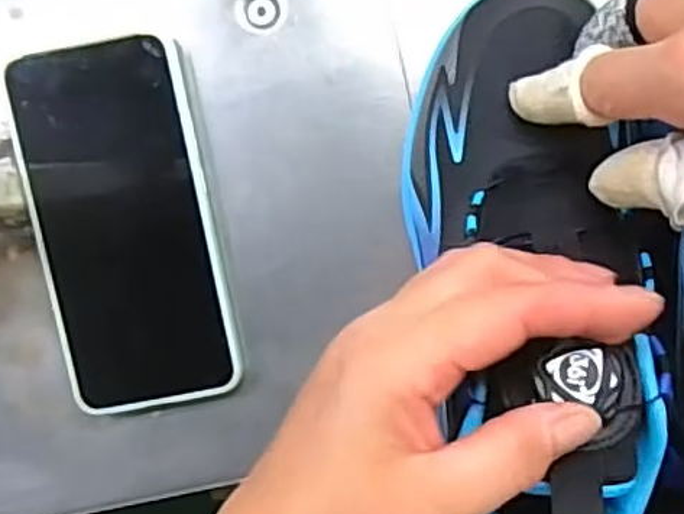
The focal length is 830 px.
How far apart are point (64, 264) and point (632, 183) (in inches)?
9.77

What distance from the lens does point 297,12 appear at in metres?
0.369

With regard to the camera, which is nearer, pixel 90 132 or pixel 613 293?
pixel 613 293

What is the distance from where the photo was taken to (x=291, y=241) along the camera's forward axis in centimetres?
37.9

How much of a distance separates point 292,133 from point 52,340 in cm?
14.3

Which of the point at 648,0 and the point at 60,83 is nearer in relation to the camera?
the point at 648,0

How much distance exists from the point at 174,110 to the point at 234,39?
41mm

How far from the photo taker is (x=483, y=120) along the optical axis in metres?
0.308

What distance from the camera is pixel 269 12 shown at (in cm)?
37.0

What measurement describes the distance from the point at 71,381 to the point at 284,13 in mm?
190

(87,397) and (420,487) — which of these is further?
(87,397)

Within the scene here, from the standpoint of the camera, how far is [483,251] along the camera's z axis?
9.86 inches

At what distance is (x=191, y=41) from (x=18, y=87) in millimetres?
77

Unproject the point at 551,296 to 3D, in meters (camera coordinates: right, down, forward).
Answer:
(0.060, 0.011, 0.232)

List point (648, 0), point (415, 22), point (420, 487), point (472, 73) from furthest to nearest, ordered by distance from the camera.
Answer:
1. point (415, 22)
2. point (472, 73)
3. point (648, 0)
4. point (420, 487)

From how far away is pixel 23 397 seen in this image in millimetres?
396

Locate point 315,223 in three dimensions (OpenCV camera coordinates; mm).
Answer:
(-12, -15, 379)

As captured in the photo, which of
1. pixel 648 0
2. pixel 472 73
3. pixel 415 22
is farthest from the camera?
pixel 415 22

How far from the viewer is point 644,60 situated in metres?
0.229

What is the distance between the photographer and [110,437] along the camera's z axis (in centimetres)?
39.7

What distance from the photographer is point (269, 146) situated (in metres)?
0.376

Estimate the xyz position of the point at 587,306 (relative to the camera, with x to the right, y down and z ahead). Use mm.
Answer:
(70, 14, 231)

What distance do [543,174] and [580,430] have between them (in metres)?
0.095
